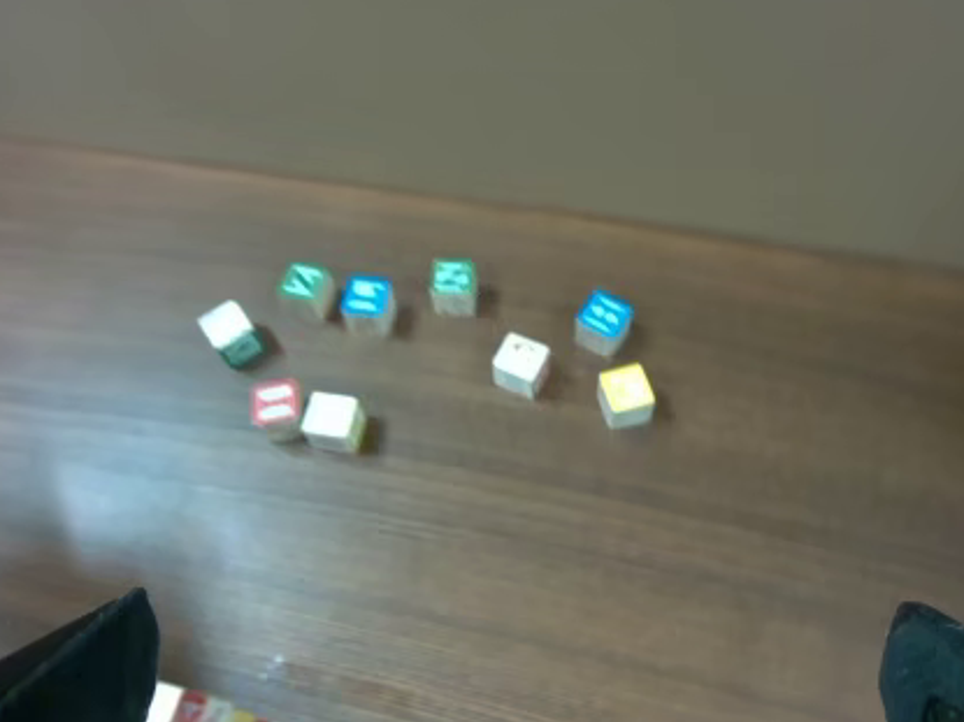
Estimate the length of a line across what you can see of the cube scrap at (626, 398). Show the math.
Physical span ≈ 4.1 cm
Endpoints: (618, 367), (633, 425)
Span in pixels = √((633 - 618)² + (425 - 367)²) = 60 px
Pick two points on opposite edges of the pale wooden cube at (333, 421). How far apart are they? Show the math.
Physical span ≈ 4.1 cm
Endpoints: (303, 418), (365, 426)
Span in pixels = √((365 - 303)² + (426 - 418)²) = 63 px
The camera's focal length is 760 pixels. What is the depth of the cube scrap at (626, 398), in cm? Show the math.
Distance from the camera = focal length × physical span / span in pixels = 760 × 4.1 / 60 = 51.9 cm
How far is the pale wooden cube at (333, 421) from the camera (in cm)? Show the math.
Distance from the camera = focal length × physical span / span in pixels = 760 × 4.1 / 63 = 49.5 cm
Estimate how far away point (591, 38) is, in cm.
47.8
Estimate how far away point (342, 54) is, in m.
0.530
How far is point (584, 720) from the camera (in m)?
0.432
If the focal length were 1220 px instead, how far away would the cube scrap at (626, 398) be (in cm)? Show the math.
Distance from the camera = focal length × physical span / span in pixels = 1220 × 4.1 / 60 = 83.4 cm
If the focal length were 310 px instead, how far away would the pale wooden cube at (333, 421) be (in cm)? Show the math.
Distance from the camera = focal length × physical span / span in pixels = 310 × 4.1 / 63 = 20.2 cm
